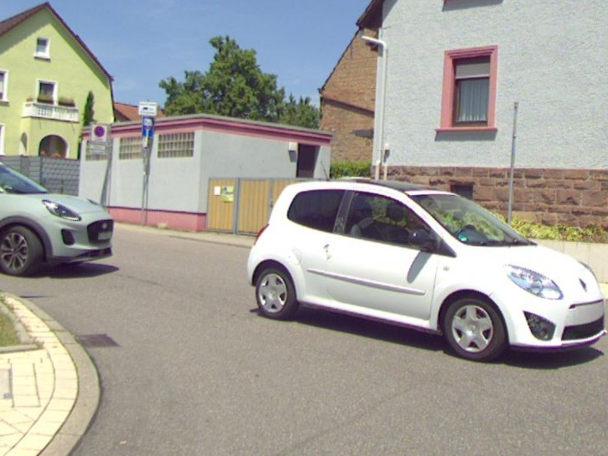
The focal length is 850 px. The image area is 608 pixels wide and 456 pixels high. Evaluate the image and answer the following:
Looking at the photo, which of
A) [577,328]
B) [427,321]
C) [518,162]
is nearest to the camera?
[577,328]

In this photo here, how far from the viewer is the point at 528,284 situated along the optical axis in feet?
23.6

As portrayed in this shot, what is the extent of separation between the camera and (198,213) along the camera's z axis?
2449 cm

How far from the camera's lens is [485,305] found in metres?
7.33

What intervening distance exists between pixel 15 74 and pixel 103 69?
5139 mm

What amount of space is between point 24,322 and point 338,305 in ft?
9.65

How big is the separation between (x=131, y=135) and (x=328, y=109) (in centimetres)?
956

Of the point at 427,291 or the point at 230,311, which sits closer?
the point at 427,291

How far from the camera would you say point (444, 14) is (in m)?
18.9

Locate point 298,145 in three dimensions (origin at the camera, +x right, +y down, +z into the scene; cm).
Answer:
(-18, -250, 2690)

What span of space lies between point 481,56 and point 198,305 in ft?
36.6

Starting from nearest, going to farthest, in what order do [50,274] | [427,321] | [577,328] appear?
[577,328] < [427,321] < [50,274]

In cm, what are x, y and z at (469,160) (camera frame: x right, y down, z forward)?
(356, -141, 1833)

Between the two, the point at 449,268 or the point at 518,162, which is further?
the point at 518,162

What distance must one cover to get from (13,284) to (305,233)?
391 centimetres

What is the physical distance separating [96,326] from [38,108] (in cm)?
4054

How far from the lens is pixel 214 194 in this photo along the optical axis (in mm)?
24349

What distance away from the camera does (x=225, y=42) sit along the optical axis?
167 feet

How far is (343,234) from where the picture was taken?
837 cm

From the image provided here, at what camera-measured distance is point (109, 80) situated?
162ft

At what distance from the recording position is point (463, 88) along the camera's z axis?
19.0m

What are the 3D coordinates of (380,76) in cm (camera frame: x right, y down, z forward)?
(179, -347, 2009)
